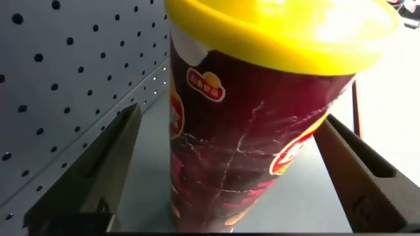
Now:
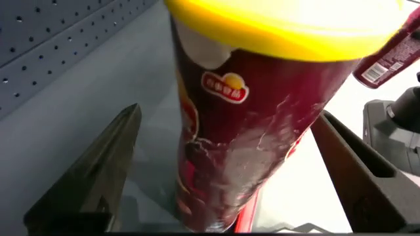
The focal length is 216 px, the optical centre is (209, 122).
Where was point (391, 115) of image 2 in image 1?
out of view
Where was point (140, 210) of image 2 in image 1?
out of view
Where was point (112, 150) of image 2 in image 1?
on the gripper
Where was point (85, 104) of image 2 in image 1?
[134, 206]
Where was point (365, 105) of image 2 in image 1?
out of view
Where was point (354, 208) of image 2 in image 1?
on the gripper
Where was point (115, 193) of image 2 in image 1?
on the gripper
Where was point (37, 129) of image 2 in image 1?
out of view
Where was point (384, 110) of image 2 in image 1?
out of view
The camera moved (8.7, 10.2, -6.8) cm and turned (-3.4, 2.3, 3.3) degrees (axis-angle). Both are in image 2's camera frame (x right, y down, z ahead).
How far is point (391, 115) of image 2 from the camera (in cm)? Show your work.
Match in image 1: out of view, so can't triangulate
Depth by eye ~ 43.6 cm
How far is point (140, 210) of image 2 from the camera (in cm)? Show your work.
Match in image 1: out of view, so can't triangulate
Depth by eye ~ 21.5 cm
